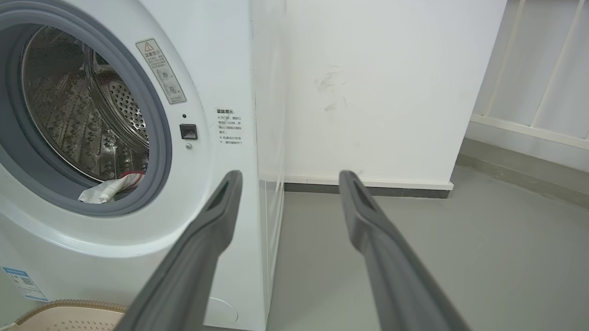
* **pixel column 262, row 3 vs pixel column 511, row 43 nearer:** pixel column 262, row 3
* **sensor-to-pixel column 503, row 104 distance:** 1.260 m
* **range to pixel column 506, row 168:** 1.178 m
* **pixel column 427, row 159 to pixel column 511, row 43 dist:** 0.785 m
